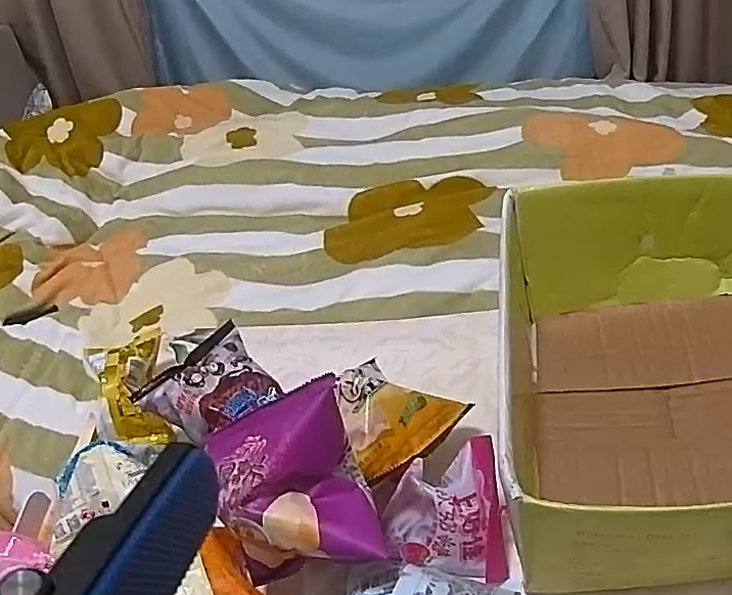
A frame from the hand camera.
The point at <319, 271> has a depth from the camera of 38.5 inches.
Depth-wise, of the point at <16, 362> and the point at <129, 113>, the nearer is the point at <16, 362>.
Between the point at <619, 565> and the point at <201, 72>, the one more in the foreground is the point at <619, 565>.
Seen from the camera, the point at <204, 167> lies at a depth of 48.8 inches.
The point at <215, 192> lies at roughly 46.6 inches from the camera.
